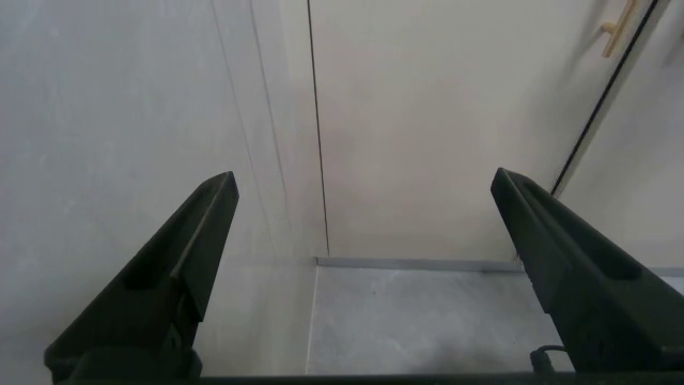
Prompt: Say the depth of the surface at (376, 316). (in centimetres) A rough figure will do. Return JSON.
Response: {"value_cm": 73}

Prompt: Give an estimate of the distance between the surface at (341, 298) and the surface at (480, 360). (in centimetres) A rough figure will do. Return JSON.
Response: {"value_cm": 30}

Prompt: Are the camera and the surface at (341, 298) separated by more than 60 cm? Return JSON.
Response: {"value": true}

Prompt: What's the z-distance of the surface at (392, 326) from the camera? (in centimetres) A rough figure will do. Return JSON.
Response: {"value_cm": 72}

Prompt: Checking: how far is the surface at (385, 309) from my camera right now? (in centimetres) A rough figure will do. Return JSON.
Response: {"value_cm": 74}

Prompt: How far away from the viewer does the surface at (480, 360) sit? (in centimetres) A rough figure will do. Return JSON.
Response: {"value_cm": 67}

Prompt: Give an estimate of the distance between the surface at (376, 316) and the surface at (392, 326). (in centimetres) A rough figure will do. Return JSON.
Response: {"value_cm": 4}

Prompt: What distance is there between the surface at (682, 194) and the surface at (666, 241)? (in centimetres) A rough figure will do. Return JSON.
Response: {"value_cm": 12}

